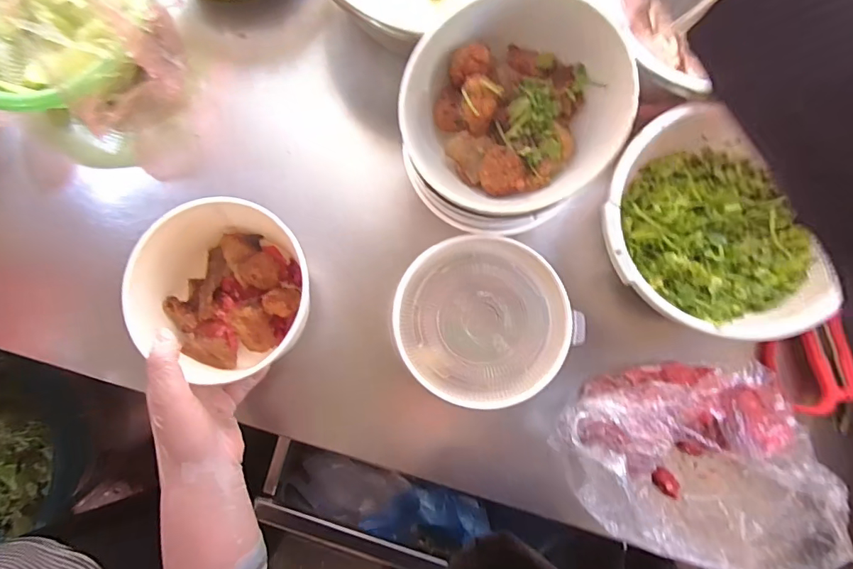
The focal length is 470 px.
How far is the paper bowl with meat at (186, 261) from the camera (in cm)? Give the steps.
Endpoints: (121, 291), (310, 291)
True span ≈ 15.3 cm
Span in the image = 310 - 121 = 189 px
Depth = focal length * true span / span in the image = 470 * 15.3 / 189 = 38.0 cm
